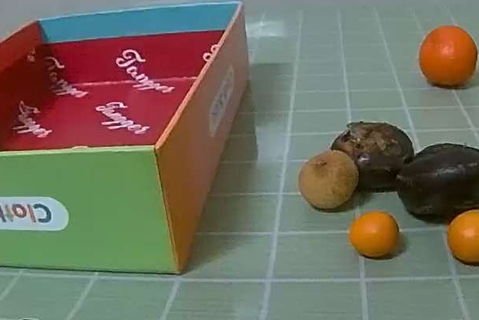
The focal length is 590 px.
required jaw opening for the tan round fruit seen at [330, 177] - 3 cm
range to the tan round fruit seen at [330, 177] - 26 cm
